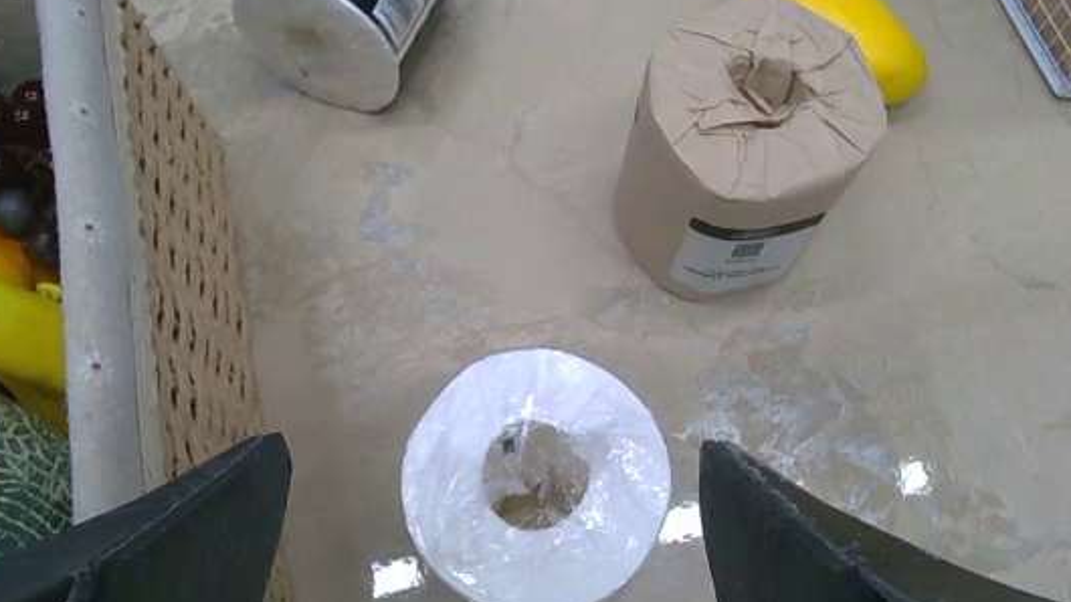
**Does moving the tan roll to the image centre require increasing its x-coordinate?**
no

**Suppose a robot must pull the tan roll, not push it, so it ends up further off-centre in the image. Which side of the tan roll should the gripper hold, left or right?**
right

